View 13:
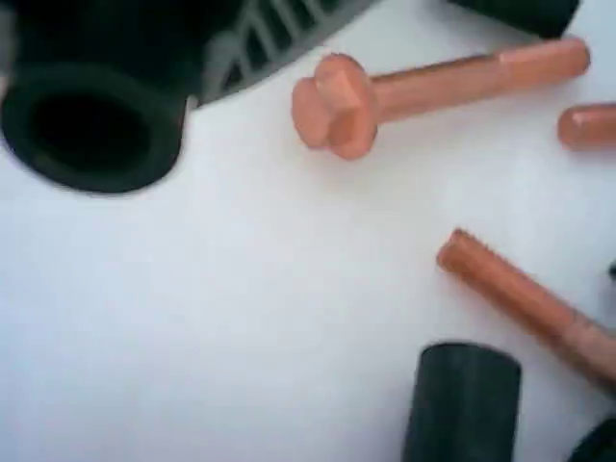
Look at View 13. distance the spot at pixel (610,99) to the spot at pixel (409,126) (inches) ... 3.0
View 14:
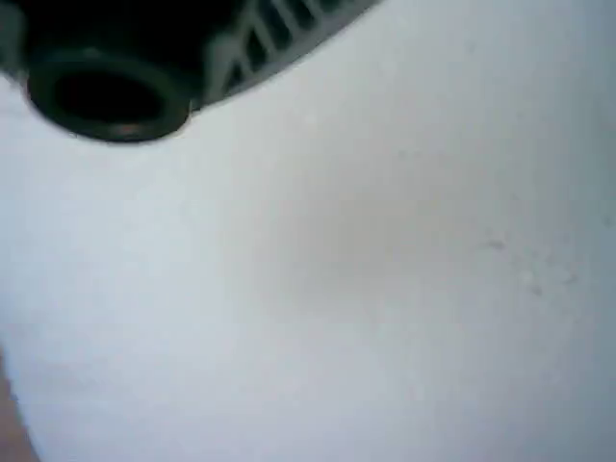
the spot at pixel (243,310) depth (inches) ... 8.8
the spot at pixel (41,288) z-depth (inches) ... 8.7
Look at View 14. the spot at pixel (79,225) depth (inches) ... 8.8
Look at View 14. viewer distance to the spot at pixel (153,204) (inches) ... 8.9
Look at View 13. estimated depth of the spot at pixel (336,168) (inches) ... 7.3
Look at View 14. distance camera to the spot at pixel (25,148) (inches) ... 8.8
